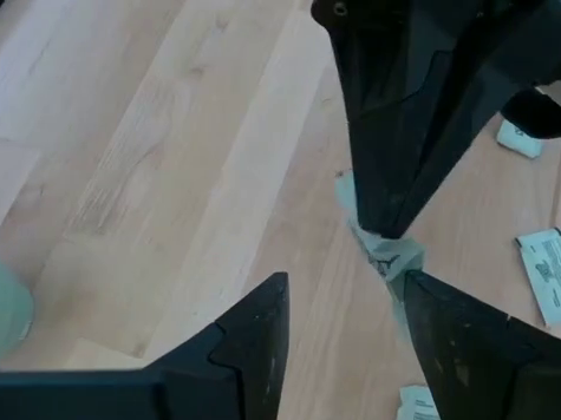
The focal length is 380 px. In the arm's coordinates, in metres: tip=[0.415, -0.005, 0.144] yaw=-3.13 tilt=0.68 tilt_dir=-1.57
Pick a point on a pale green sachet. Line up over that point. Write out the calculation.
Pale green sachet: pixel (391, 253)
Spot straight below the gripper: (324, 320)
Error right in the picture: about 0.014 m
Error up in the picture: about 0.009 m
Picture right, in the arm's axes = (cos(yaw), sin(yaw)) = (cos(-3.13), sin(-3.13)) = (-1.000, -0.012)
Picture up, in the arm's axes = (-sin(yaw), cos(yaw)) = (0.012, -1.000)
Move = error right * picture right + error up * picture up = 0.014 * (-1.000, -0.012) + 0.009 * (0.012, -1.000) = (-0.014, -0.009) m
Goal = tip + move = (0.415, -0.005) + (-0.014, -0.009) = (0.401, -0.014) m
Length of the move = sqrt((-0.014)^2 + (-0.009)^2) = 0.017 m
Lined up to begin with (within 0.02 m)? 0.017 < 0.02, so yes
